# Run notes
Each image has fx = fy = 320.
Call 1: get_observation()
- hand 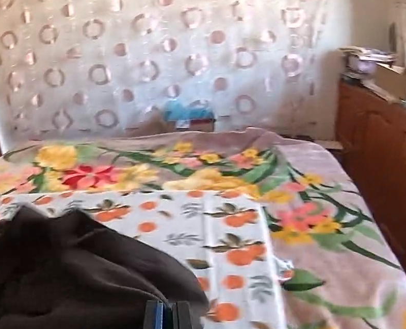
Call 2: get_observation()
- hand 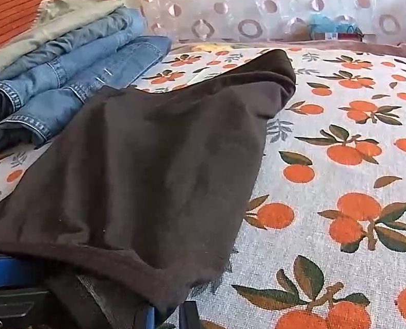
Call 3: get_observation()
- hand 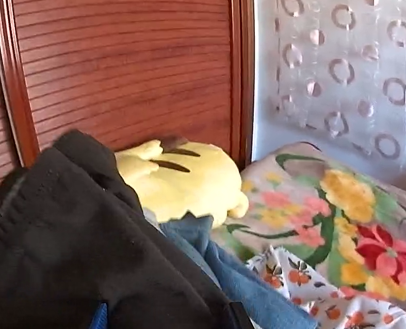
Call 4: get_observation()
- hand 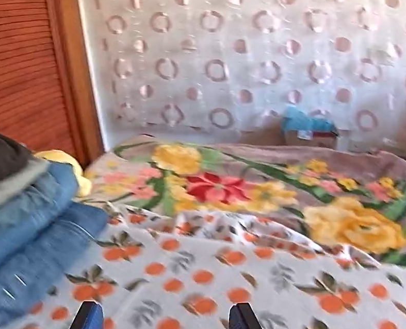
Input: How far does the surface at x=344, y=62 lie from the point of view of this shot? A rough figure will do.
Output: roughly 1.7 m
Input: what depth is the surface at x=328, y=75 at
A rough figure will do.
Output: roughly 1.8 m
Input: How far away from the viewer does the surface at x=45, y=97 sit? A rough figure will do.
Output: roughly 1.1 m
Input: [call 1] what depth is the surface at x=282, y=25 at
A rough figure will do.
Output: roughly 1.9 m
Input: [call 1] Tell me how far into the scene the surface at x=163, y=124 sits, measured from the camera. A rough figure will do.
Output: roughly 2.1 m
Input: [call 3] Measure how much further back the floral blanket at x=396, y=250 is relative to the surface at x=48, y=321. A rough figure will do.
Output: roughly 0.6 m
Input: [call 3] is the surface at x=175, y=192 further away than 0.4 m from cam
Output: yes
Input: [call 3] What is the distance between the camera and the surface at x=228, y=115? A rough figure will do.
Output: roughly 1.1 m
